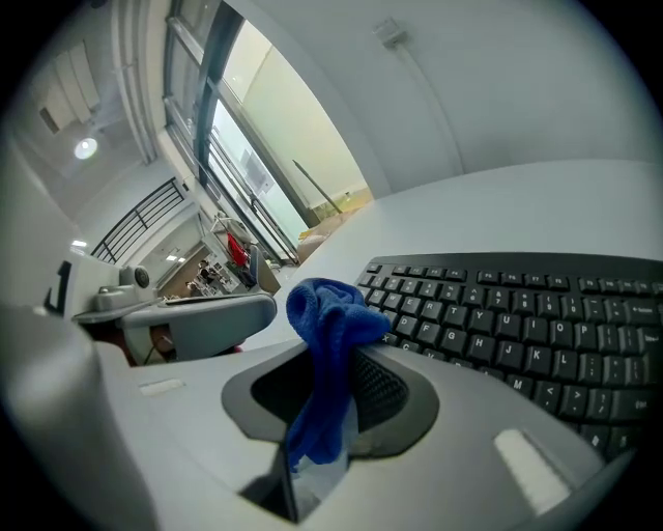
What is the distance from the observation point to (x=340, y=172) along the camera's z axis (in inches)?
41.01

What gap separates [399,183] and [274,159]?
1250 mm

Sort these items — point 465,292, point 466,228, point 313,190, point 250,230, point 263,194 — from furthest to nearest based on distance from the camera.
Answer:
point 250,230, point 263,194, point 313,190, point 466,228, point 465,292

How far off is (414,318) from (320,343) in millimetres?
76

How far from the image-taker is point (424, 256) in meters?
0.156

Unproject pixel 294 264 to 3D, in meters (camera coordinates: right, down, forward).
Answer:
(-0.691, 0.047, 2.614)

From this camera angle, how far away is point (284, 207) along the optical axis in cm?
167.5

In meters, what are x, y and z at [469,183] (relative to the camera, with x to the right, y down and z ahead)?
(0.306, -0.180, 0.268)

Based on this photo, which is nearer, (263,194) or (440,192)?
(440,192)

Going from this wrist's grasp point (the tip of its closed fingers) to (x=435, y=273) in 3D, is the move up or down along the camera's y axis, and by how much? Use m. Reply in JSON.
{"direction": "up", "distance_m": 0.043}

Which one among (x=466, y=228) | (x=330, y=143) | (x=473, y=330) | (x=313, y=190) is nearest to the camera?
(x=473, y=330)

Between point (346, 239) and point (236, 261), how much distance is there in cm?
278.1

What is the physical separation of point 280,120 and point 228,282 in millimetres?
3819

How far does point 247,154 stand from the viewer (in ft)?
4.430

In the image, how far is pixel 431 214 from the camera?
0.255 m

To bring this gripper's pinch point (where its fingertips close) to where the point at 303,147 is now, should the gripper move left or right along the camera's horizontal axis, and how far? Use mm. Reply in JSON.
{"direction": "left", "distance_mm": 241}

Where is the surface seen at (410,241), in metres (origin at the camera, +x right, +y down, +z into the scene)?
(0.115, -0.032, 0.224)

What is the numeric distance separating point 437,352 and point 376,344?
0.141ft

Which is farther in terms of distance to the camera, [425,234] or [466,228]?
[425,234]

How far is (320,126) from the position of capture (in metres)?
0.837

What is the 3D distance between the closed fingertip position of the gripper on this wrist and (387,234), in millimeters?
229

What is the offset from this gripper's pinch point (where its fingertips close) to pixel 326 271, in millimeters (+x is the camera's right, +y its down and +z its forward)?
(-9, -36, 191)

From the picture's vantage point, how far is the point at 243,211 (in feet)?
7.867

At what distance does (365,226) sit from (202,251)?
4845mm

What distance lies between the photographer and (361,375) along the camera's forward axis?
8.2 centimetres

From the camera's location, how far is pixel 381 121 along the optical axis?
16.84 inches

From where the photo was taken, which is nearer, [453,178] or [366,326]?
[366,326]
